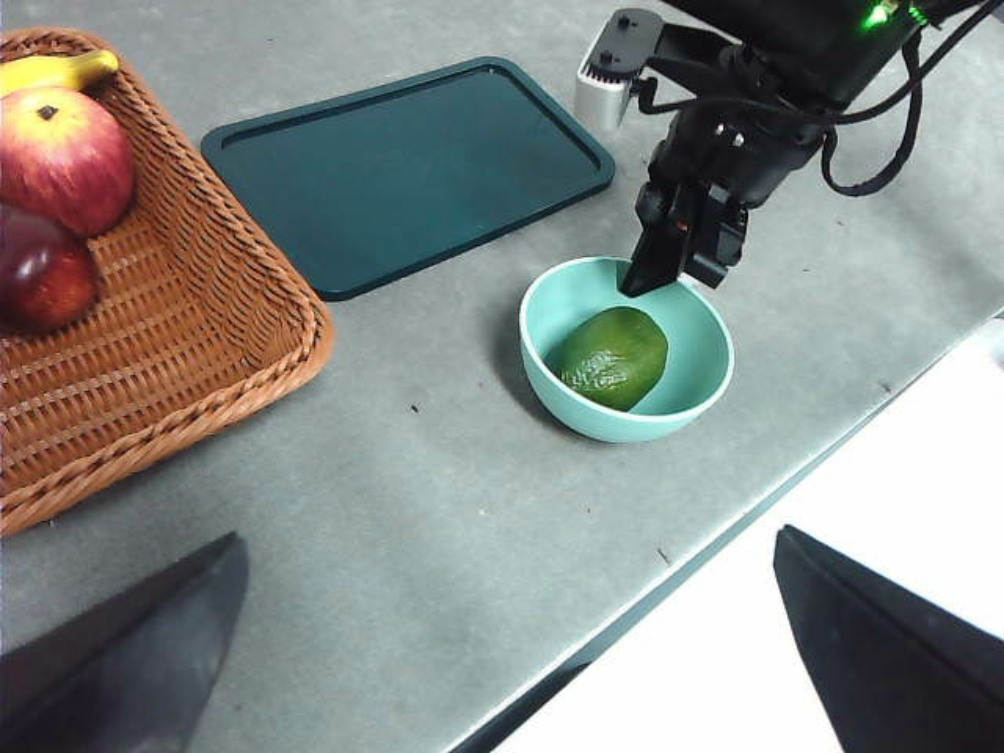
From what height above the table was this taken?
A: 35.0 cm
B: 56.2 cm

A

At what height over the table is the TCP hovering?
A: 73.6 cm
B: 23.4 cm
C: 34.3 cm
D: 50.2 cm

B

